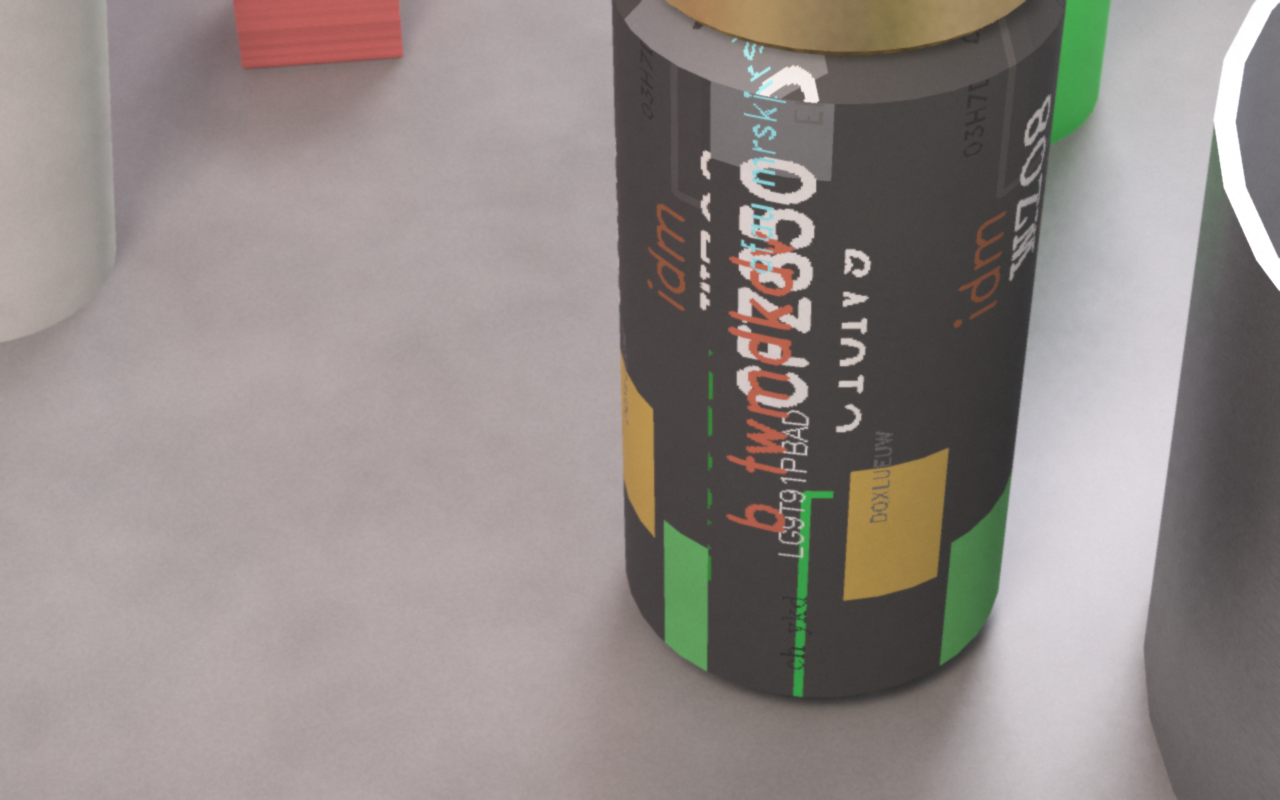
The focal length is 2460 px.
> How far back from the lens is the point at (971, 710)?
Roughly 43.6 centimetres.
> depth of the point at (115, 53)
Roughly 60.2 centimetres.
> Verify: the point at (1093, 46) has smaller depth from the camera than the point at (621, 70). Return a boolean.
False
> Estimate the real-world distance between the point at (247, 443) and the point at (115, 53).
Roughly 15.3 centimetres.
> Work out how far the point at (247, 443) is from the camera's viewpoint.
Roughly 49.2 centimetres.
> closer to camera: the point at (606, 56) or the point at (704, 243)?
The point at (704, 243).
> What's the length of the vector from the point at (1093, 46) to the point at (704, 243)?
Roughly 21.6 centimetres.
> If you stretched a string from the point at (606, 56) straight to the point at (971, 710), how long would it be?
Roughly 22.4 centimetres.
